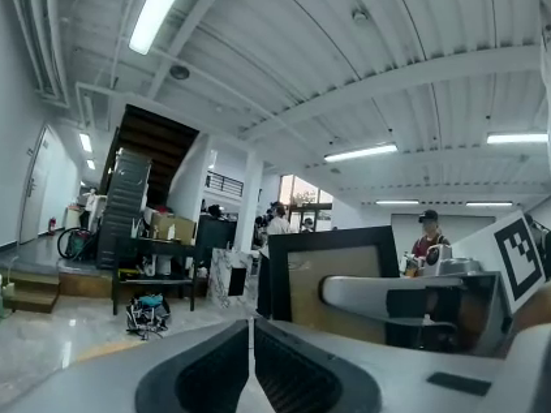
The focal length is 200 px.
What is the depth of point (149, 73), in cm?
191.8
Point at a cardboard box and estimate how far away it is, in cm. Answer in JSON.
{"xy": [160, 223], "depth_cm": 246.4}
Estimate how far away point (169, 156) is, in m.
3.500
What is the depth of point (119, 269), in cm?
210.8
